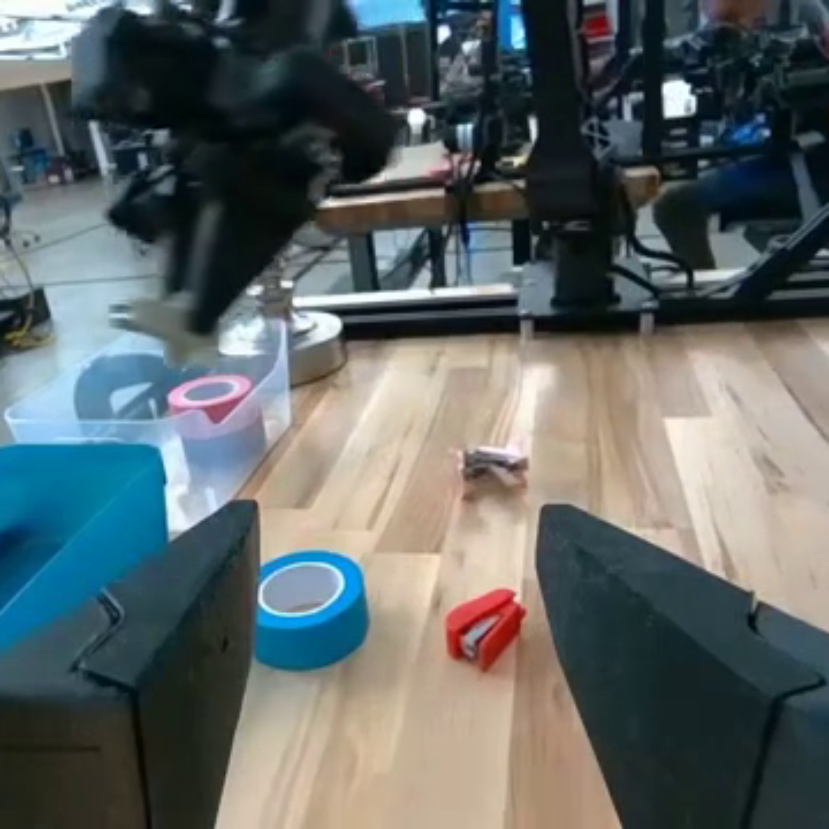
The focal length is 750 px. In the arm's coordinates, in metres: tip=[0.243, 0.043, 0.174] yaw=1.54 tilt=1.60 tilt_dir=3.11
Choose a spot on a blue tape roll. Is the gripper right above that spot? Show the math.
Blue tape roll: pixel (312, 583)
Where the gripper would land: below the image
Gap right in the image ≈ -0.041 m
Gap up in the image ≈ 0.236 m
Image right, in the arm's axes = (cos(yaw), sin(yaw)) = (cos(1.54), sin(1.54)) = (0.031, 1.000)
Image up, in the arm's axes = (-sin(yaw), cos(yaw)) = (-1.000, 0.031)
Move = gap right * image right + gap up * image up = -0.041 * (0.031, 1.000) + 0.236 * (-1.000, 0.031) = (-0.237, -0.034) m
New position = tip + move = (0.243, 0.043) + (-0.237, -0.034) = (0.006, 0.009) m
Length of the move = sqrt((-0.237)^2 + (-0.034)^2) = 0.239 m
Lined up (within 0.02 m)? 0.239 >= 0.02, so no
